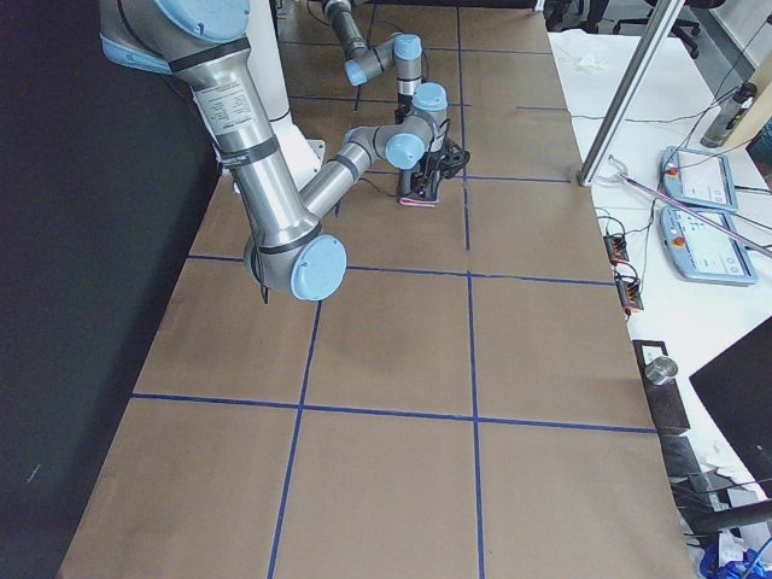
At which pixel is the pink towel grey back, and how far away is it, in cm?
(408, 200), 139.1 cm
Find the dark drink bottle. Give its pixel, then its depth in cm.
(744, 92), 156.2 cm
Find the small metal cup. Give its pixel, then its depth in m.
(660, 370), 1.080 m
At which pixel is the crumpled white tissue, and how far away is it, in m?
(588, 64), 2.036 m
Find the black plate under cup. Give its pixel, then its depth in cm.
(666, 403), 106.4 cm
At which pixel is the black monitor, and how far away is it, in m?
(736, 384), 0.878 m
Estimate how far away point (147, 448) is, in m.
0.971
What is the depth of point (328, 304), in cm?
118.2
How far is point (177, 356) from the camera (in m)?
1.091
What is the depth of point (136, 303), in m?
1.205
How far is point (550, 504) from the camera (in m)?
0.906
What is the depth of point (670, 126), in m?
1.788
